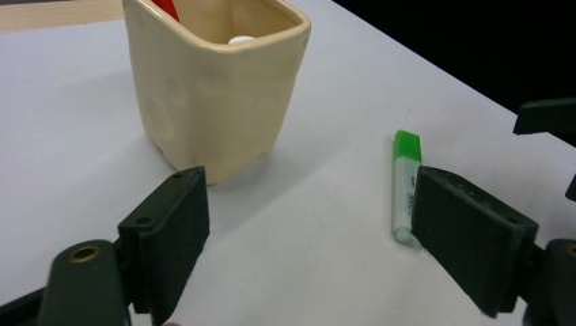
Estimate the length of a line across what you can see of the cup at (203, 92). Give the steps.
Actual size ≈ 9.8 cm
Edge pixels: (136, 92), (291, 92)
Apparent size = 291 − 136 = 155 px
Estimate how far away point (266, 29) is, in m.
0.197
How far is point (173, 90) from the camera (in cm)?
15.6
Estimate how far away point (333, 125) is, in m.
0.299
